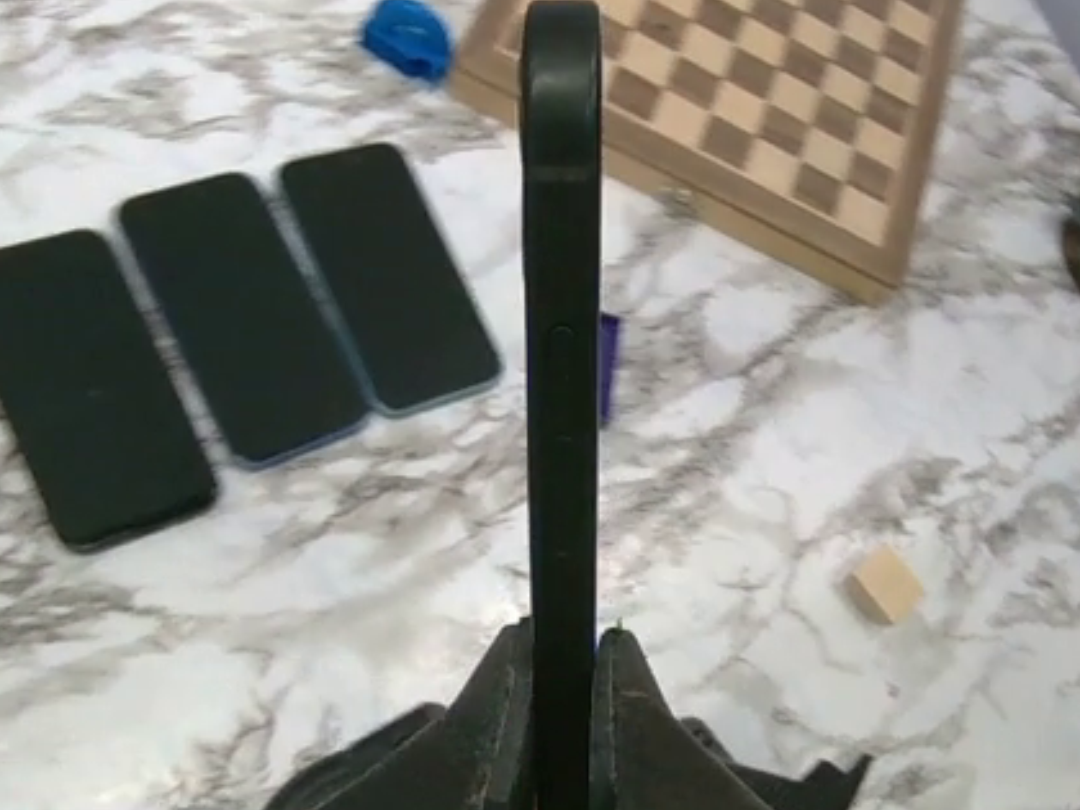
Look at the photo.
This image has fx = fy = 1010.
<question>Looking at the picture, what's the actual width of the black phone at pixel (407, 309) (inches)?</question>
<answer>2.6 in</answer>
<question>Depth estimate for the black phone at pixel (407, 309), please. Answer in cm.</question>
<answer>50.7 cm</answer>
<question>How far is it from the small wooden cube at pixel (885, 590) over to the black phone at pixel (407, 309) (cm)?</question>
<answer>28.9 cm</answer>
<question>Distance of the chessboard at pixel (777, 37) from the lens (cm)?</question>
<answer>63.5 cm</answer>
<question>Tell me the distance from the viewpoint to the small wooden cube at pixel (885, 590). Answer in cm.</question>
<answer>53.8 cm</answer>
